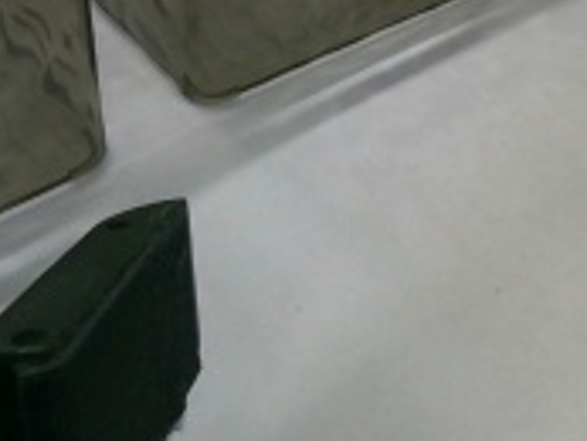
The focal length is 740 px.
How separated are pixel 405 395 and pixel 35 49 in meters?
0.116

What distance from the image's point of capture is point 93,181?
0.686ft

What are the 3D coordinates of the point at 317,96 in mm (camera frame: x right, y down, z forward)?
(8, -40, 239)

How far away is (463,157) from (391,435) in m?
0.096

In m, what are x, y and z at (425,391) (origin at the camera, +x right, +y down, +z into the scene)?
(0.032, 0.042, 0.177)

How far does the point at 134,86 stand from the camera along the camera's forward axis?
234 mm

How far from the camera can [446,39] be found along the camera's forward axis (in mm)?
266

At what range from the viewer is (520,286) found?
0.653 feet

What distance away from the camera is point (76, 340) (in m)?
0.070

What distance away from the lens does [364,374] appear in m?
0.179

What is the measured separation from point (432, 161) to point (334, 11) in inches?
2.27

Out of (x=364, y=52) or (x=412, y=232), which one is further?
(x=364, y=52)

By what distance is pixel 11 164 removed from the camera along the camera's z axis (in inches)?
7.38

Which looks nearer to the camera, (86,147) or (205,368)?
(205,368)

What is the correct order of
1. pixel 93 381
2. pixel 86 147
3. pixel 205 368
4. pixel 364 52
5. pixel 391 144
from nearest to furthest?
pixel 93 381, pixel 205 368, pixel 86 147, pixel 391 144, pixel 364 52

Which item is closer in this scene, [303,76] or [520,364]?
[520,364]

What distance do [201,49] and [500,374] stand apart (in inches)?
4.85

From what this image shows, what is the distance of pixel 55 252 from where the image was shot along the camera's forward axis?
0.194 m

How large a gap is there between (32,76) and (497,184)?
13.3 cm

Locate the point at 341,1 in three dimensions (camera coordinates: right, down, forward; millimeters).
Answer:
(16, -70, 233)

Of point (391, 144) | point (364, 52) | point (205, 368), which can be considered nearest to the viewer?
point (205, 368)

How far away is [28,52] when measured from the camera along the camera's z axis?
16.9 cm
